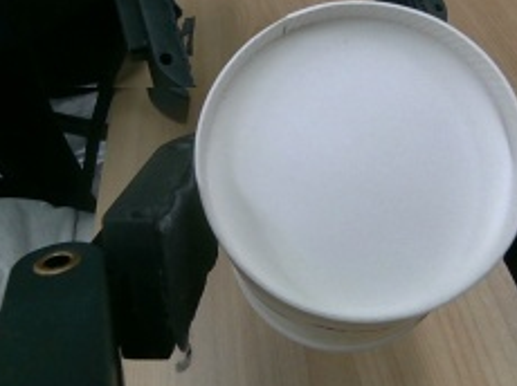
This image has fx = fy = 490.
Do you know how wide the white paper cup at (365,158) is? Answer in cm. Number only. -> 5.4
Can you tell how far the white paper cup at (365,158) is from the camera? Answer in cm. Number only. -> 8.2
